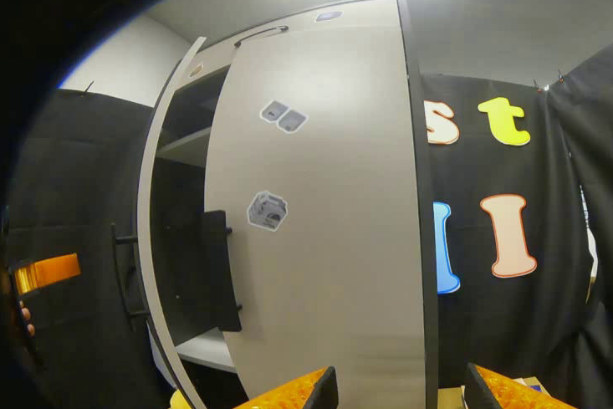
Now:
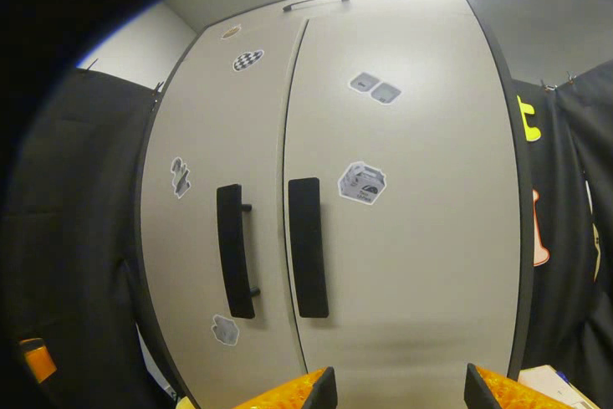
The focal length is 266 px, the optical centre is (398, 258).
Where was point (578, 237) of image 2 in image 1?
[571, 243]
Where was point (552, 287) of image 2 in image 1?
[542, 297]
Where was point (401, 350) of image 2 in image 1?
[312, 360]
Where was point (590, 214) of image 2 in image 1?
[585, 219]
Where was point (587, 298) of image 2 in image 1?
[581, 307]
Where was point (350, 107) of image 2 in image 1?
[259, 137]
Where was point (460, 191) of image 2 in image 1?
[354, 213]
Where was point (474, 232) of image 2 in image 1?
[369, 253]
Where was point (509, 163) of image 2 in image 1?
[410, 178]
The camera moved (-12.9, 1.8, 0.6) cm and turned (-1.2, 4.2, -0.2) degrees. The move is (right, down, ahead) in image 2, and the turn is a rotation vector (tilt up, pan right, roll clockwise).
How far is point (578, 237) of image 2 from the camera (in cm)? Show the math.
In image 1: (571, 243)
Lens distortion: too large to triangulate
Estimated depth: about 85.5 cm
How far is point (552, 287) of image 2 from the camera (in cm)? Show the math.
In image 1: (542, 297)
Lens distortion: too large to triangulate
Estimated depth: about 86.5 cm
